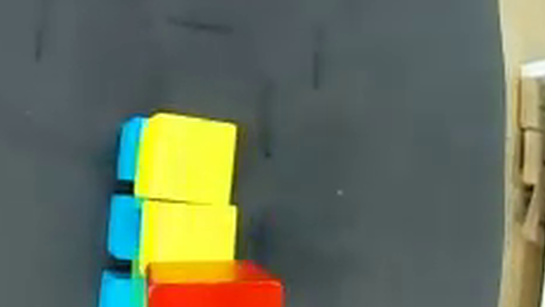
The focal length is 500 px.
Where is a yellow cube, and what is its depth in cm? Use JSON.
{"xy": [185, 159], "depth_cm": 17.6}
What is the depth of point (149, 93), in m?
0.263
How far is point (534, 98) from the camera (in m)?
1.357
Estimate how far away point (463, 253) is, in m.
0.331
